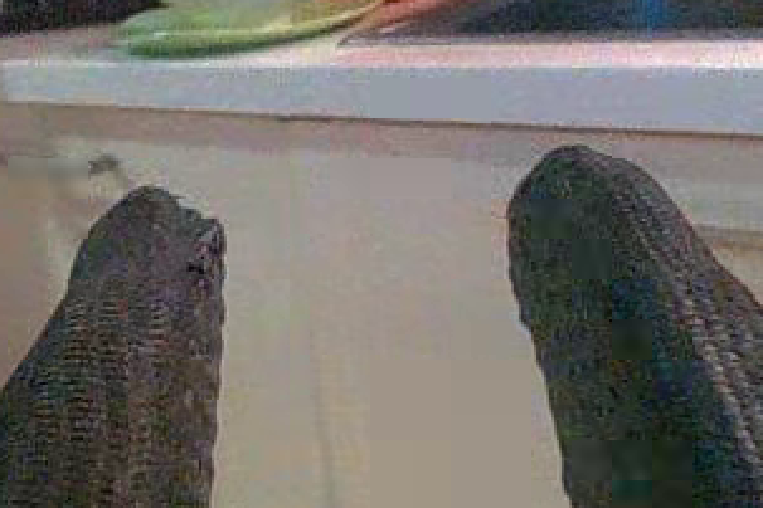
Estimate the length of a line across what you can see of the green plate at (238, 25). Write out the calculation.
Actual size ≈ 19.7 cm
Opposite edges: (116, 36), (362, 15)
Size in pixels = √((362 − 116)² + (36 − 15)²) = 247 px
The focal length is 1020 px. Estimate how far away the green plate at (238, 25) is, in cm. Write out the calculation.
Distance = focal length × actual size / size in pixels = 1020 × 19.7 / 247 = 81.4 cm
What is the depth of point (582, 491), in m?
0.085
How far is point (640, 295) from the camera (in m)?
0.076
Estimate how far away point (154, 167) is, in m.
0.802
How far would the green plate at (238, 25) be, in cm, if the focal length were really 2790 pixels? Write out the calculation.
Distance = focal length × actual size / size in pixels = 2790 × 19.7 / 247 = 222.5 cm
